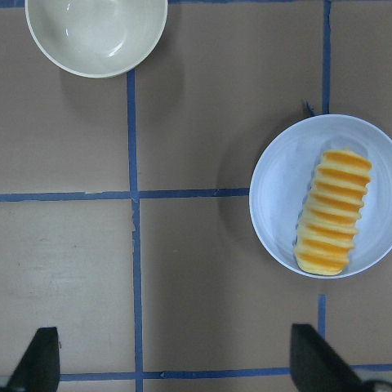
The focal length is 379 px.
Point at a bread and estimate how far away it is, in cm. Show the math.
Position in the image: (333, 212)
Edge pixels: (316, 274), (347, 150)
Size in pixels = √((347 - 316)² + (274 - 150)²) = 128 px
Actual size ≈ 15.2 cm
Depth = focal length · actual size / size in pixels = 379 · 15.2 / 128 = 45.0 cm
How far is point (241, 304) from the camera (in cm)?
49.5
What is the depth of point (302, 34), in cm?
47.0
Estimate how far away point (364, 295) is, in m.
0.497
